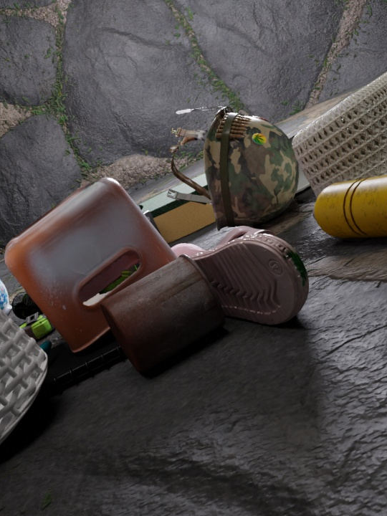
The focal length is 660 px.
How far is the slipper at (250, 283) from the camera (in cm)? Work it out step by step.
Edge pixels: (232, 239), (285, 323)
Actual size across the view ≈ 10.5 cm
Apparent size = sqrt((285 - 232)^2 + (323 - 239)^2) = 99 px
Distance from the camera = focal length * actual size / apparent size = 660 * 10.5 / 99 = 70.0 cm
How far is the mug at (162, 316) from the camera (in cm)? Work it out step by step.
Edge pixels: (118, 342), (211, 288)
Actual size across the view ≈ 11.8 cm
Apparent size = sqrt((211 - 118)^2 + (342 - 288)^2) = 108 px
Distance from the camera = focal length * actual size / apparent size = 660 * 11.8 / 108 = 72.1 cm
